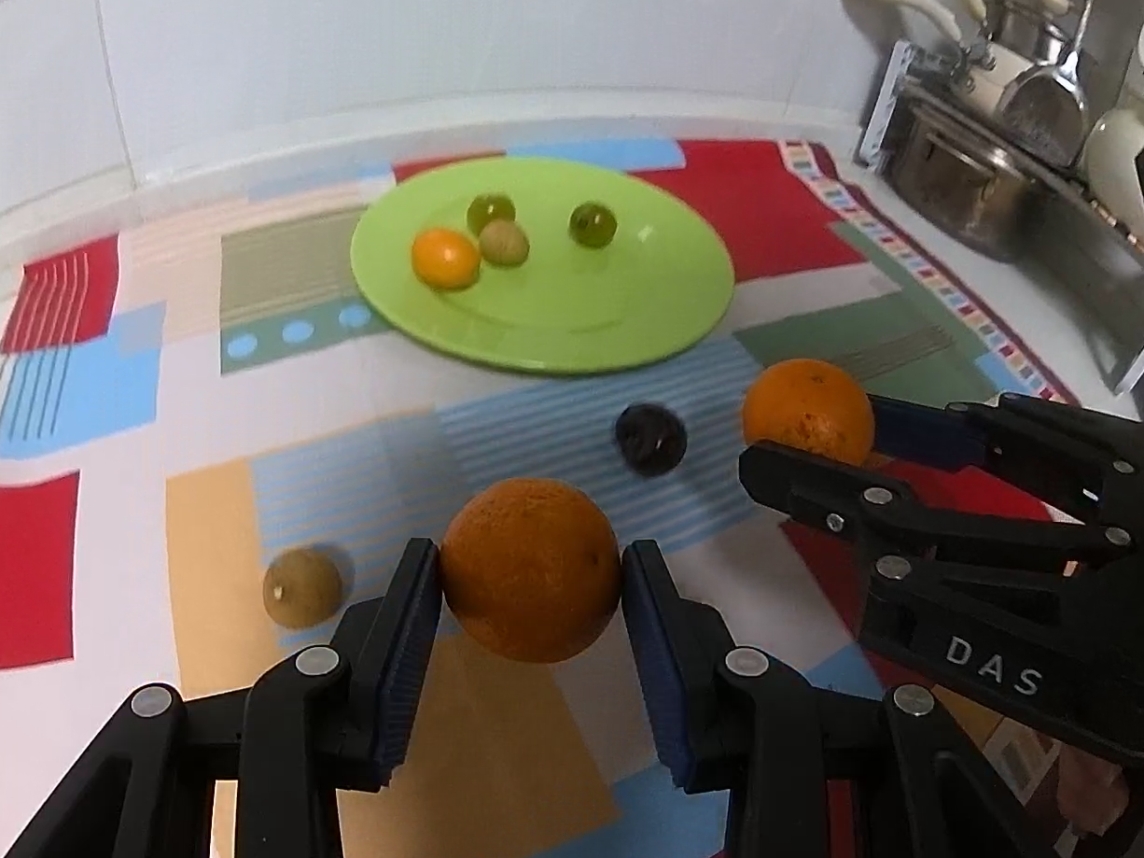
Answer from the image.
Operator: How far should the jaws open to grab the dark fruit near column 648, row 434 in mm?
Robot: It measures about 27 mm.
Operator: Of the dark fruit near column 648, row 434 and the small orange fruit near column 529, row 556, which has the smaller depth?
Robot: Looks like the small orange fruit.
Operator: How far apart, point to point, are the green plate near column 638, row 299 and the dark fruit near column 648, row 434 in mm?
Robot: Estimated: 108 mm.
